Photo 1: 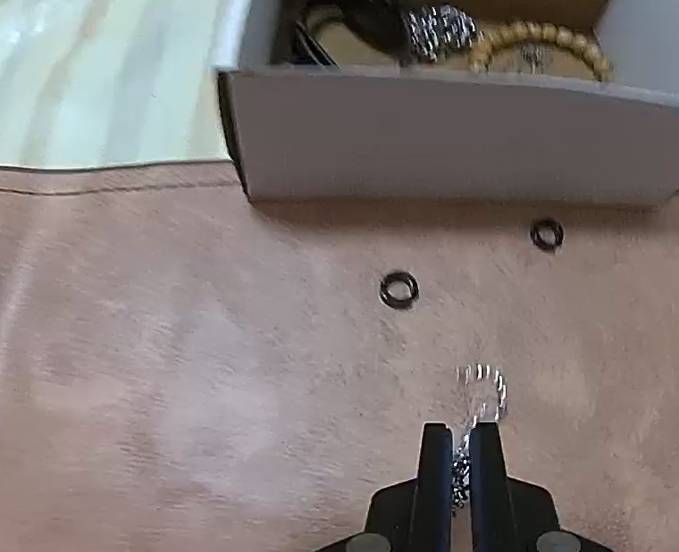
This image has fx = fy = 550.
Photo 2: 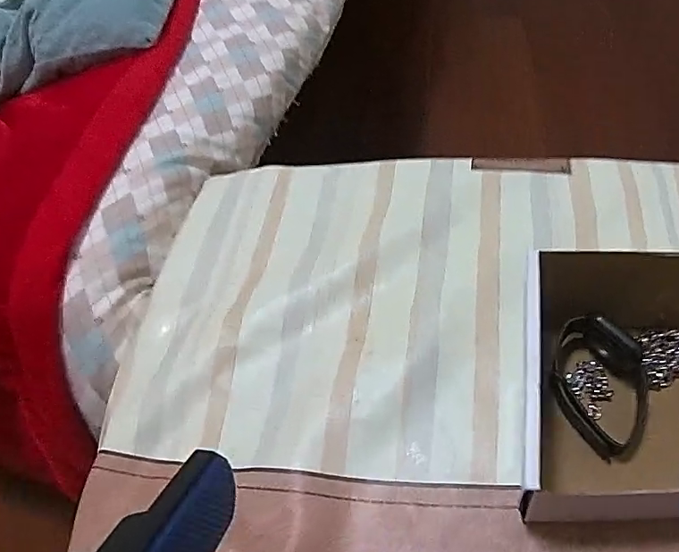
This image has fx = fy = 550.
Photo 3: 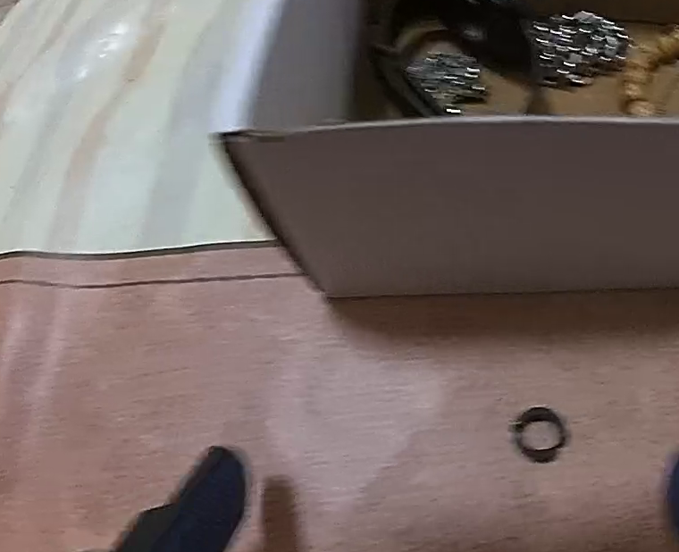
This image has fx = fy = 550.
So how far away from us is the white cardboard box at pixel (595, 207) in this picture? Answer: 9.8 cm.
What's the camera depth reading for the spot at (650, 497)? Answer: 10.9 cm.
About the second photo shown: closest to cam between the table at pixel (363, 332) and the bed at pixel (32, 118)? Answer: The table.
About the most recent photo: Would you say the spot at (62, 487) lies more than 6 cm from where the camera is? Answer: Yes.
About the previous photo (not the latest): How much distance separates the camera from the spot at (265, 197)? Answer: 42.6 cm.
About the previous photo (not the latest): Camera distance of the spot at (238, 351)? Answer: 34.2 cm.
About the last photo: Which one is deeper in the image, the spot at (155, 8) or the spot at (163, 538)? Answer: The spot at (155, 8).
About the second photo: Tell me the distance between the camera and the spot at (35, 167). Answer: 44.6 cm.
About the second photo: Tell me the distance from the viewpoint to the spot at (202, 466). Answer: 10.4 cm.
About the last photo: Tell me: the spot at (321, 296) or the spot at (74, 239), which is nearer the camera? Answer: The spot at (321, 296).
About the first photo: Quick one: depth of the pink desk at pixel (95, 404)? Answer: 17.4 cm.
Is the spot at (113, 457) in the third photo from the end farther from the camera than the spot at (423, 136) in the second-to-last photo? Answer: No.
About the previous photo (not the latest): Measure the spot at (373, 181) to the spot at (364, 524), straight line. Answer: 24.6 cm.
